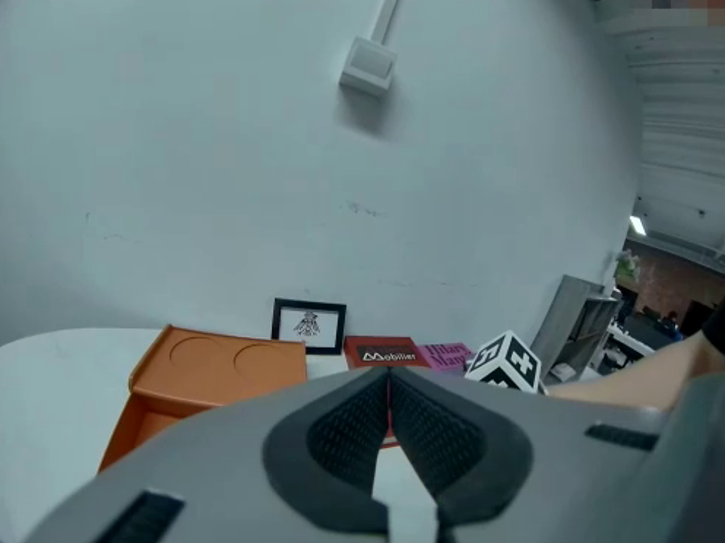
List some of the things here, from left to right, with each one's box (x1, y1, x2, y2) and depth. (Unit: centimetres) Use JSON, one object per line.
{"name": "black picture frame", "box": [270, 298, 346, 355], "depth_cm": 42.8}
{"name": "white wall switch box", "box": [339, 36, 398, 96], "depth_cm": 31.1}
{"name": "red box", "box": [343, 336, 430, 369], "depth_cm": 44.8}
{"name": "purple box", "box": [418, 343, 472, 374], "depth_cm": 50.0}
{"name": "black and white cube", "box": [465, 331, 547, 394], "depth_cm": 21.1}

